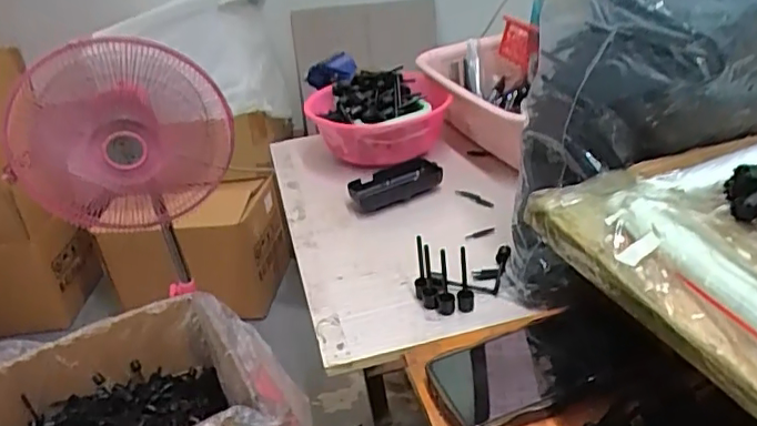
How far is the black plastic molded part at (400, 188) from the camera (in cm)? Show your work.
Edges: (351, 199), (442, 168)
Real size ≈ 11.4 cm
Size in pixels = sqrt((442 - 351)^2 + (199 - 168)^2) = 96 px
Focal length ≈ 630 px
Depth = focal length * real size / size in pixels = 630 * 11.4 / 96 = 74.8 cm
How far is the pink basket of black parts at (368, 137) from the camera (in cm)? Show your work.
Edges: (313, 123), (451, 96)
Real size ≈ 18.3 cm
Size in pixels = sqrt((451 - 313)^2 + (123 - 96)^2) = 141 px
Depth = focal length * real size / size in pixels = 630 * 18.3 / 141 = 81.8 cm
